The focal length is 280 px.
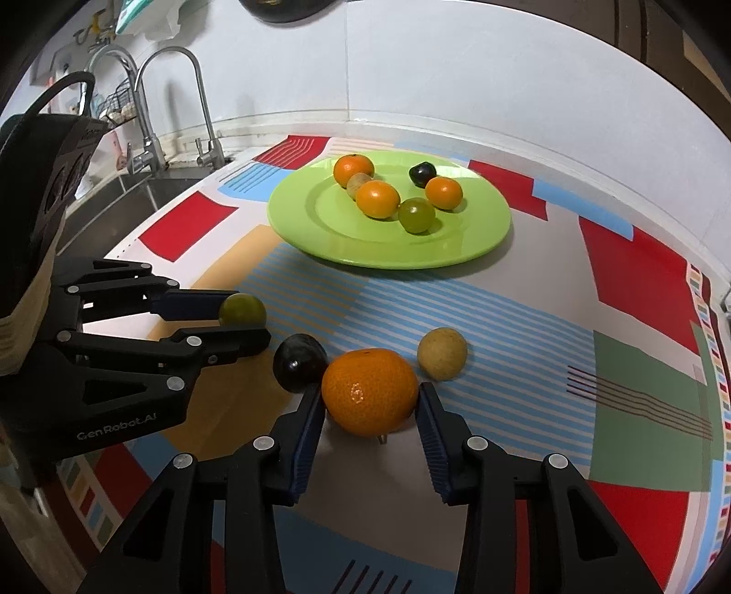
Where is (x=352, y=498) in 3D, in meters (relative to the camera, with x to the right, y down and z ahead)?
(-0.008, 0.081, 0.105)

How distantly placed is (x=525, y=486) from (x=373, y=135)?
1.348 ft

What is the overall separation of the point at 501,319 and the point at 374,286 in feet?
0.281

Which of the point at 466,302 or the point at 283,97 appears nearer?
the point at 466,302

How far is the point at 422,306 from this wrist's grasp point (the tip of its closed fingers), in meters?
0.068

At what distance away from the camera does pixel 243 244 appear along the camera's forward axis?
0.219 metres

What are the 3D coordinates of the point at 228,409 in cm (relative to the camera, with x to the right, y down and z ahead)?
(-7.5, 5.0, 12.9)

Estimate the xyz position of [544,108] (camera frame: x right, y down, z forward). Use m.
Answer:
(0.211, -0.248, 0.220)

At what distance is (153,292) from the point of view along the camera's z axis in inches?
4.67

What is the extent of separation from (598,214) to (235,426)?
42.0 cm

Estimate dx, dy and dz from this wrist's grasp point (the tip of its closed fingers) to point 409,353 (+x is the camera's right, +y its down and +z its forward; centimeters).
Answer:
(2.1, -1.5, 2.3)

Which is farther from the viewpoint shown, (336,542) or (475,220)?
(475,220)

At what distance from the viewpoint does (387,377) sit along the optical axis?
0.350ft

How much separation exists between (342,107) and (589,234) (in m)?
0.375

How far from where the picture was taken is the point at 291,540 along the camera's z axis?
0.090 meters

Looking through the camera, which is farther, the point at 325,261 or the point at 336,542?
the point at 325,261

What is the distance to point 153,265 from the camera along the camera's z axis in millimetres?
208

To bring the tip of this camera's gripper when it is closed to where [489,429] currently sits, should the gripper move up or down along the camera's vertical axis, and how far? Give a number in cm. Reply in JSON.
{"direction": "down", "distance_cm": 2.1}

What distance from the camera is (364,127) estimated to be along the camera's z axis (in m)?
0.336

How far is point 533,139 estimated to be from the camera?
25.8 cm

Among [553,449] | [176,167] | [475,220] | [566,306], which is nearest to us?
[553,449]

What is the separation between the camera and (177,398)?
7.5 centimetres

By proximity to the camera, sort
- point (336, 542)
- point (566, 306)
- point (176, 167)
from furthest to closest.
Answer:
point (176, 167), point (566, 306), point (336, 542)

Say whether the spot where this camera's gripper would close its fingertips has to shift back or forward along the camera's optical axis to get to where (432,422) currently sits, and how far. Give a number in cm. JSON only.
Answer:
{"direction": "back", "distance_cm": 3.9}

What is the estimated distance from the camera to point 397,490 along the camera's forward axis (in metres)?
0.107

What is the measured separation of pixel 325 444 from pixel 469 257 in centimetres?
14.1

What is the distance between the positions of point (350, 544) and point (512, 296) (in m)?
0.179
